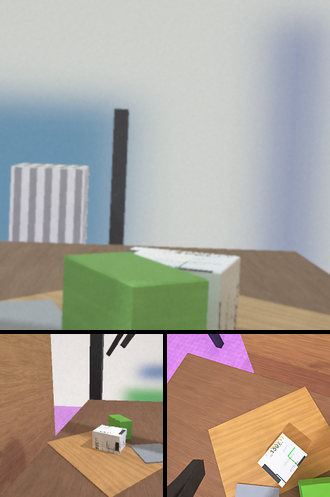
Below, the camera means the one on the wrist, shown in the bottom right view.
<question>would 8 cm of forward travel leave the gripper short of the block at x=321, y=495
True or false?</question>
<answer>true</answer>
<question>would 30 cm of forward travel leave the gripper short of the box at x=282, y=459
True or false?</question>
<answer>false</answer>
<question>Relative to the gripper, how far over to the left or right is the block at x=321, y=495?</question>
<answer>Around 100 mm right.</answer>
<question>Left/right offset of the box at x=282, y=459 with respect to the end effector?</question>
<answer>That's 31 mm right.</answer>
